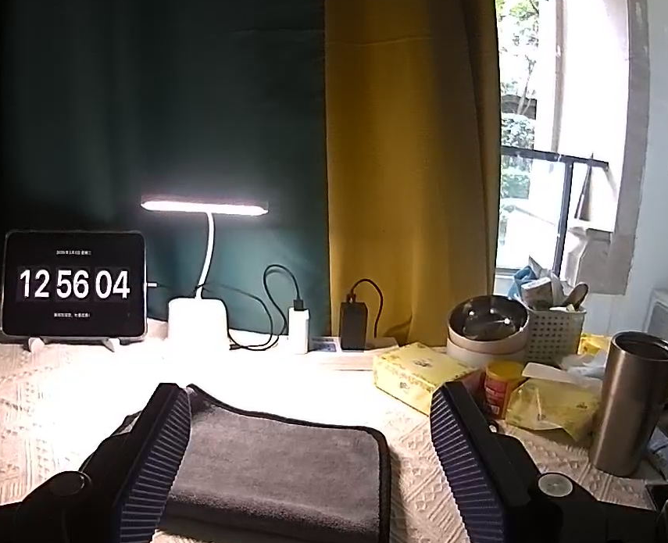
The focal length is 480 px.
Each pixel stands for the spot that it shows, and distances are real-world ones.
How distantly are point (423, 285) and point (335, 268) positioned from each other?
14.8cm

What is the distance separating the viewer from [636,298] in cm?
224.8

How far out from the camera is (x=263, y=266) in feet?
2.518

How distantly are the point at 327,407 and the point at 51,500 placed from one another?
566 millimetres

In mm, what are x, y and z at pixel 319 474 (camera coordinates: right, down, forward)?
(-14, 209, 463)

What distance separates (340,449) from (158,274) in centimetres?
46.1

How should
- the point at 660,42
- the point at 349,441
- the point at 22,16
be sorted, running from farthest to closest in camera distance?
the point at 660,42 → the point at 22,16 → the point at 349,441

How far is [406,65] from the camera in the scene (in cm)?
65.2

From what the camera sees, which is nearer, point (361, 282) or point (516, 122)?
point (361, 282)

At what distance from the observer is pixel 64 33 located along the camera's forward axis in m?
0.643

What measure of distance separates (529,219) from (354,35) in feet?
7.161

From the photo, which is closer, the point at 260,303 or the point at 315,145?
the point at 315,145

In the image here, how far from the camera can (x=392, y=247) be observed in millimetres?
752

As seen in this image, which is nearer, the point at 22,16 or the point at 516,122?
the point at 22,16

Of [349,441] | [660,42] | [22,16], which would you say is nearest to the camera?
[349,441]

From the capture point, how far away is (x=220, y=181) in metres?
0.727

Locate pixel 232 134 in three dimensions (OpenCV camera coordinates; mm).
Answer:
(-154, -209, 703)

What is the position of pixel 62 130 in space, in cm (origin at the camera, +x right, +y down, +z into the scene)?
(-45.9, -23.9, 69.7)

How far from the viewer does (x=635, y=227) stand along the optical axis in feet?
7.080

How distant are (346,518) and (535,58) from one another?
254.9 centimetres

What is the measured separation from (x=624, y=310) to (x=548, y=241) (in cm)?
59.3

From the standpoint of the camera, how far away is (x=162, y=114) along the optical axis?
705mm

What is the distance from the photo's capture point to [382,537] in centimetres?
37.6
